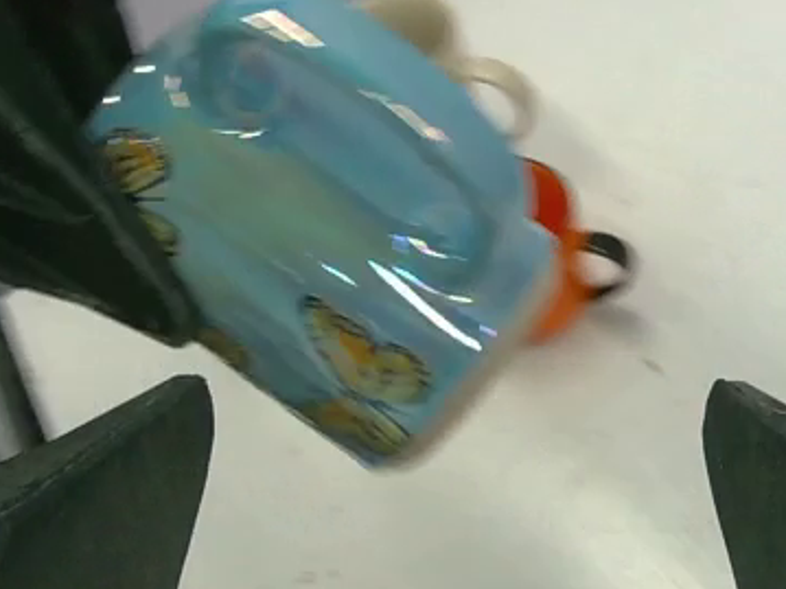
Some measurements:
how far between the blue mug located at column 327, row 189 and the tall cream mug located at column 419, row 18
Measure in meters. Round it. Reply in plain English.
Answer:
roughly 0.38 m
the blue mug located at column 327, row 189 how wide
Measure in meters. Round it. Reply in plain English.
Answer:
Around 0.11 m, I'd say.
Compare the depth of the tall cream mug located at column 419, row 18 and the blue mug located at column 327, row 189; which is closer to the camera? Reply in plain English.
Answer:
It's the blue mug.
